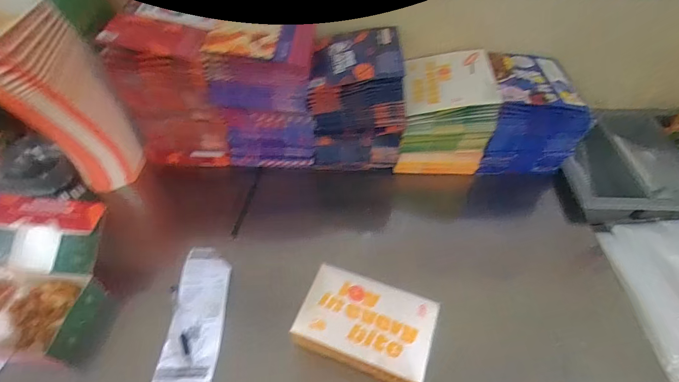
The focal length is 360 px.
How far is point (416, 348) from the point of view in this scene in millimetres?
449

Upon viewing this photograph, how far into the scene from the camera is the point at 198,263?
0.584 metres

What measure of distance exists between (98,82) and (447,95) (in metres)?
0.604

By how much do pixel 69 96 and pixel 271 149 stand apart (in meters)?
0.328

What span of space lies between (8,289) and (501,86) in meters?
0.845

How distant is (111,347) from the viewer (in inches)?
23.26

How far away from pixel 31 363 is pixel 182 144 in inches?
16.24

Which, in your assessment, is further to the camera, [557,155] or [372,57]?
[557,155]

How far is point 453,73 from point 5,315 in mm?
806

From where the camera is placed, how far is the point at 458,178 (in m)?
0.759

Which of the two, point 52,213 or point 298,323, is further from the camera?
point 52,213

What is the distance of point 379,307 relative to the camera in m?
0.481

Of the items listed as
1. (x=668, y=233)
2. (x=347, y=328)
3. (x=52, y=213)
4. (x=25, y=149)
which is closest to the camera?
(x=347, y=328)

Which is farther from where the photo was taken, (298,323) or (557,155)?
(557,155)

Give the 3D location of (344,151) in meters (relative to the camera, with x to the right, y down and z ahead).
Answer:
(0.009, -0.078, 0.705)

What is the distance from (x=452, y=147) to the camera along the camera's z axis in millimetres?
681

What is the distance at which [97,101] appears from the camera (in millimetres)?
608

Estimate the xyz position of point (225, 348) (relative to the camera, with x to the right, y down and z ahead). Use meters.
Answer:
(-0.180, 0.250, 0.565)

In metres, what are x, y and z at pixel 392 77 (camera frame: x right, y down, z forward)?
(0.087, -0.186, 0.584)

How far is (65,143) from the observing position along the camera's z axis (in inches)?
24.01

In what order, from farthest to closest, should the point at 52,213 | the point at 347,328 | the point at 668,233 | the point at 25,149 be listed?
the point at 25,149, the point at 668,233, the point at 52,213, the point at 347,328

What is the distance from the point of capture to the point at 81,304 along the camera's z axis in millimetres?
517

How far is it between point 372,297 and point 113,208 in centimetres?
58.4
